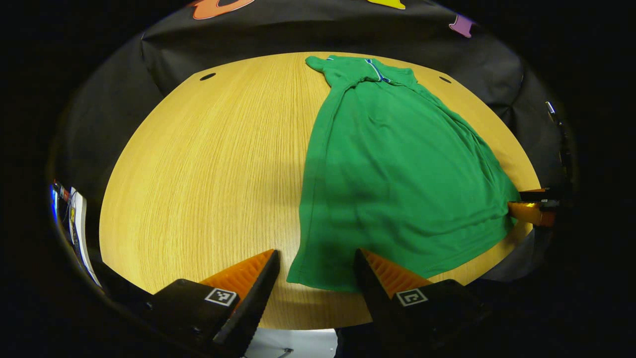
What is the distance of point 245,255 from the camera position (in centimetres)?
12.4

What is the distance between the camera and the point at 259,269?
0.309 ft
